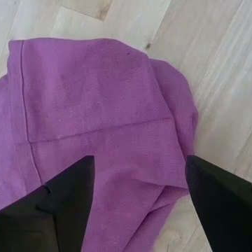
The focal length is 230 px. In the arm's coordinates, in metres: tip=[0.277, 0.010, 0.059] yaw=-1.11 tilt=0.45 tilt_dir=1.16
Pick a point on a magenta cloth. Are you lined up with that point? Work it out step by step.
Magenta cloth: at (85, 120)
Going straight down, the gripper lands at: (157, 155)
Gap right in the image ≈ -0.052 m
Gap up in the image ≈ 0.025 m
Image right, in the arm's axes = (cos(yaw), sin(yaw)) = (cos(-1.11), sin(-1.11)) = (0.445, -0.896)
Image up, in the arm's axes = (-sin(yaw), cos(yaw)) = (0.896, 0.445)
Move = gap right × image right + gap up × image up = -0.052 × (0.445, -0.896) + 0.025 × (0.896, 0.445) = (-0.001, 0.058) m
Target = tip + move = (0.277, 0.010) + (-0.001, 0.058) = (0.276, 0.068) m
Distance to move = √((-0.001)² + 0.058²) = 0.058 m
Lined up (within 0.02 m)? 0.058 ≥ 0.02, so no
